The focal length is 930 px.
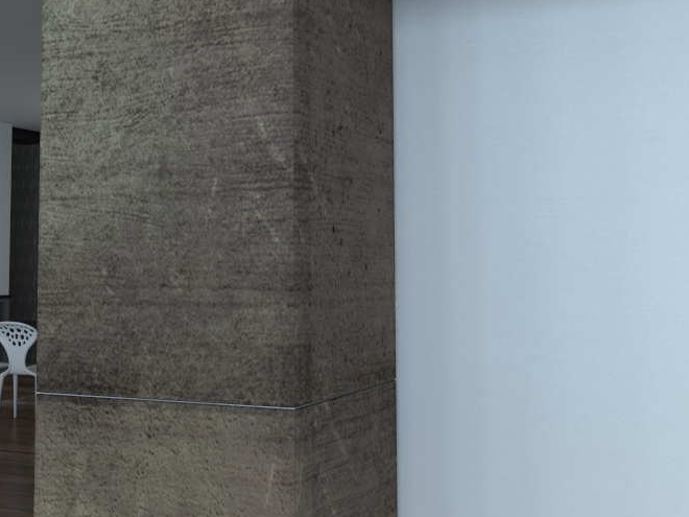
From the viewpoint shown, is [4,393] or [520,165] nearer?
[520,165]

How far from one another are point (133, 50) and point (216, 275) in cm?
41

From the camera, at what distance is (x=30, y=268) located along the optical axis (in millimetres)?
12232

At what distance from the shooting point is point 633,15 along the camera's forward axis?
159cm

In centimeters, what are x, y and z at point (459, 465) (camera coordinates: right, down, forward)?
(21, 38, 172)

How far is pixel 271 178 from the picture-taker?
143cm

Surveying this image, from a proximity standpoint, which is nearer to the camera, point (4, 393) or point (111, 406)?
point (111, 406)

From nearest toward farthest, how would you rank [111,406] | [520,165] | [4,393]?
1. [111,406]
2. [520,165]
3. [4,393]

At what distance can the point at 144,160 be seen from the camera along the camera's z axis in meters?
1.53

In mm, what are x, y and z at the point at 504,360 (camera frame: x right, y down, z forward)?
(290, 184, 1683)

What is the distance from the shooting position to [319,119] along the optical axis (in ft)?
4.89

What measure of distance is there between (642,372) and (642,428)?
0.09m

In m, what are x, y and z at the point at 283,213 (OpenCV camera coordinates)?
(-0.09, -0.07, 1.42)

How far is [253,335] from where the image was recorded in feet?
4.72

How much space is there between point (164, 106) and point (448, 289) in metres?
0.62

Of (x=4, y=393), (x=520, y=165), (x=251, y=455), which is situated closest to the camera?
(x=251, y=455)

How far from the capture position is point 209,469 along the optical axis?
147cm

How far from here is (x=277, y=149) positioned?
1423 mm

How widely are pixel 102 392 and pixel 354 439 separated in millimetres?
429

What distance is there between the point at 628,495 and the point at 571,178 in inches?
21.7

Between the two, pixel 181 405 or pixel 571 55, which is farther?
pixel 571 55

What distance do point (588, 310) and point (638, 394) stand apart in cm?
16

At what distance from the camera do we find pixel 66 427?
159 cm
